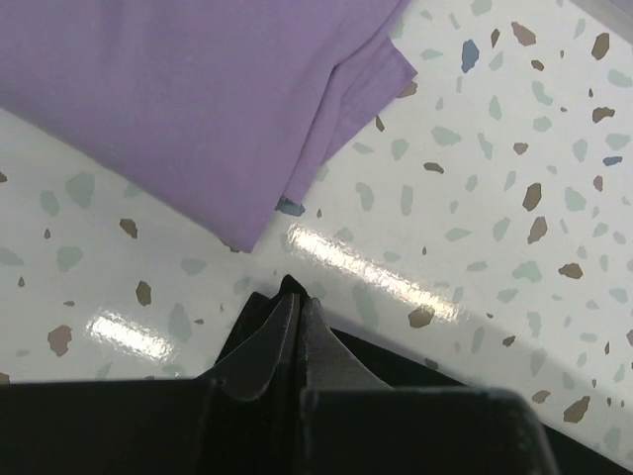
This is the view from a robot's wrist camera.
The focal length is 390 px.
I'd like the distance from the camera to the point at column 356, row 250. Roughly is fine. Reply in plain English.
From the viewpoint of this photo, the point at column 356, row 250 is 0.24 metres away.

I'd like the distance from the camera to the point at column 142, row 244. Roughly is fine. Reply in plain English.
From the viewpoint of this photo, the point at column 142, row 244 is 0.22 metres away.

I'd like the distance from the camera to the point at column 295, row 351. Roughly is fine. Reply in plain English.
From the viewpoint of this photo, the point at column 295, row 351 is 0.09 metres away.

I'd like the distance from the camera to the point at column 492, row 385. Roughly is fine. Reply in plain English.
From the viewpoint of this photo, the point at column 492, row 385 is 0.26 metres away.

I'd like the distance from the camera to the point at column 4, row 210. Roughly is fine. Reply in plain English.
From the viewpoint of this photo, the point at column 4, row 210 is 0.20 metres away.

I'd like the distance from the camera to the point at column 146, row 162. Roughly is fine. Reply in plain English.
From the viewpoint of this photo, the point at column 146, row 162 is 0.20 metres away.

